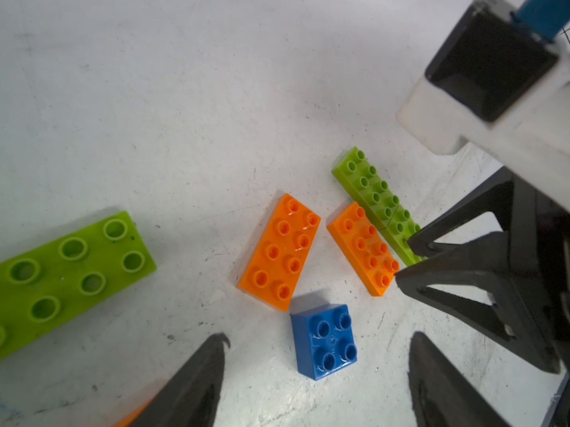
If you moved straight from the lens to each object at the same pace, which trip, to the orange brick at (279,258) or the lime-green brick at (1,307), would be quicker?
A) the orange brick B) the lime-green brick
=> B)
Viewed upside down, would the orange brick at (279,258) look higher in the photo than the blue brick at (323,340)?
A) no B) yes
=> A)
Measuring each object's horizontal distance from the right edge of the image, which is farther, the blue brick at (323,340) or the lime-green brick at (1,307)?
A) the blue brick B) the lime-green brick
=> B)
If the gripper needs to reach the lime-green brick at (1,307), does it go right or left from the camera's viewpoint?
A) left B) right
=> A)
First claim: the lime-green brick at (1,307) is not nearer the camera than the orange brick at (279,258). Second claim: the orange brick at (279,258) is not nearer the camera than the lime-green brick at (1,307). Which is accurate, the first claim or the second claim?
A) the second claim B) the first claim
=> A)
